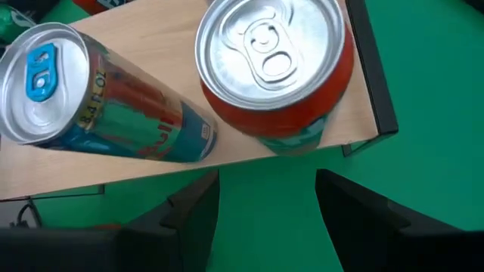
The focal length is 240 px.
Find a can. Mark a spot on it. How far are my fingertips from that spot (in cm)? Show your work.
Where the fingertips would meet: pixel (266, 178), depth: about 10.9 cm
Can: pixel (85, 104), depth: about 9.2 cm
Forward = object depth - fingertip depth = 9.2 - 10.9 = -1.7 cm
Right of the fingertips: about -7.1 cm
Down from the fingertips: about -3.1 cm
Straight-line distance = sqrt(forward^2 + right^2 + down^2) = sqrt((-1.7)^2 + (-7.1)^2 + (-3.1)^2) = 7.9 cm
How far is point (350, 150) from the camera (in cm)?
32.2
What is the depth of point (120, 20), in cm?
27.5
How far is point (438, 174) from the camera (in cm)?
29.5
